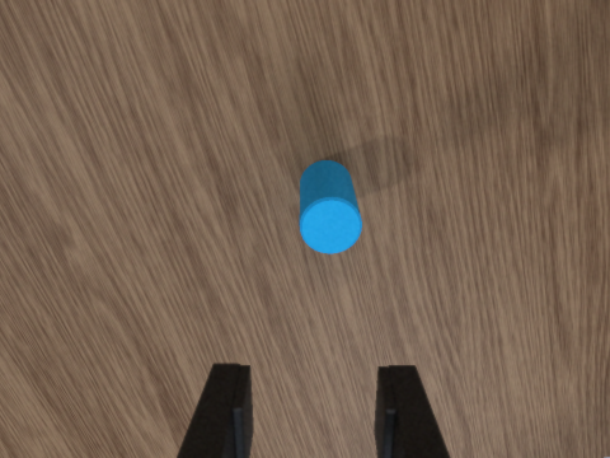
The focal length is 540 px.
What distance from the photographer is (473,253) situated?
25.6cm

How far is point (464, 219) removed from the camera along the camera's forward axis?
24.8 centimetres

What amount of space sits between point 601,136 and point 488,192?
52 mm

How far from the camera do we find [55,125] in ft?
0.75

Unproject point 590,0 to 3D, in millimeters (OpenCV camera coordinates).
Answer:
(110, -88, 209)

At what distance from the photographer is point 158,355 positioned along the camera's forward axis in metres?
0.28

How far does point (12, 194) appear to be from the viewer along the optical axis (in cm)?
24.1

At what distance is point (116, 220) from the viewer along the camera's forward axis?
0.25 meters

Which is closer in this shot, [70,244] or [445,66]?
[445,66]

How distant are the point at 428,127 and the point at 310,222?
0.07 metres

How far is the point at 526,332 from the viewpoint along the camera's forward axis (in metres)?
0.28

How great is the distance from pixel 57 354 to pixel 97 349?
0.068 ft

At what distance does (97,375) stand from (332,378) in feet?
0.41

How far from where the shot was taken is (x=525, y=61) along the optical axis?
0.718 feet

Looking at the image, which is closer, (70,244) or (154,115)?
(154,115)

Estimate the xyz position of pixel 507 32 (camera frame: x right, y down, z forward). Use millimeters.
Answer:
(80, -78, 214)

